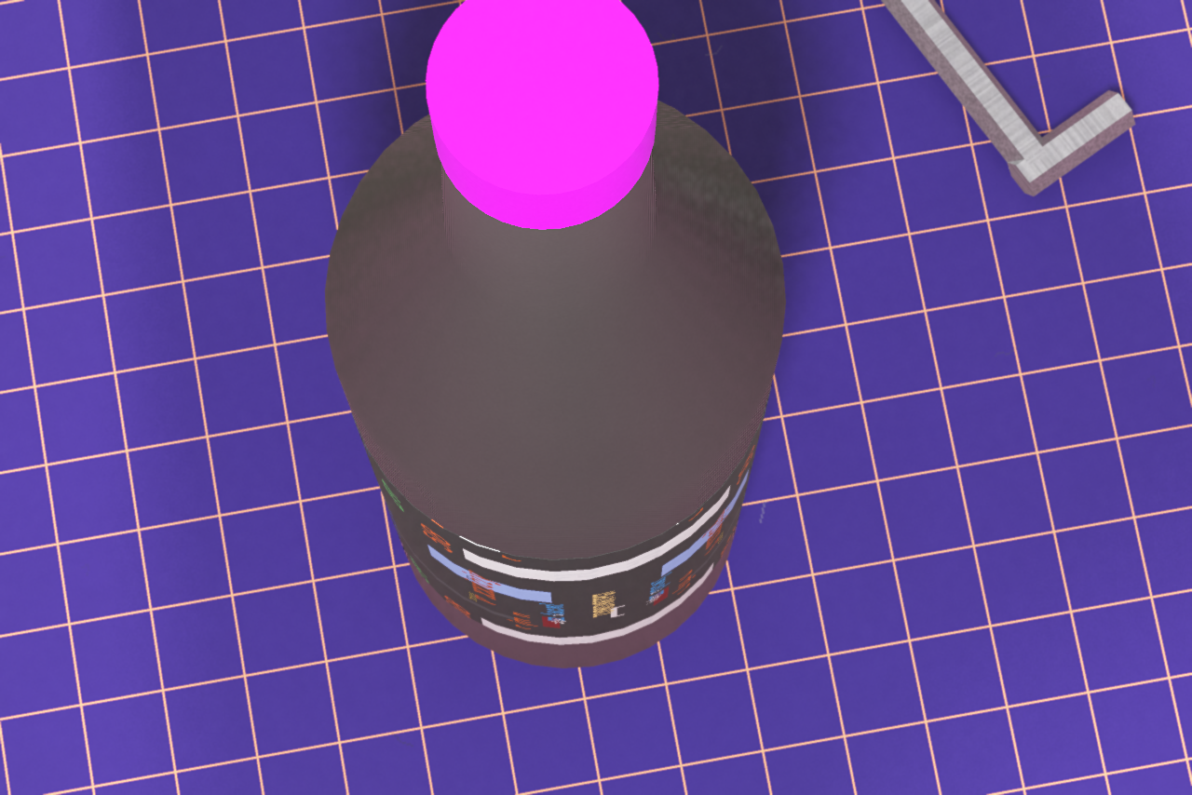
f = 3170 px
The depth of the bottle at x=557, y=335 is 473 mm.
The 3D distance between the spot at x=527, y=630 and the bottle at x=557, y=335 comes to 179 mm.
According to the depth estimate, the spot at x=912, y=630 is 698 mm from the camera.
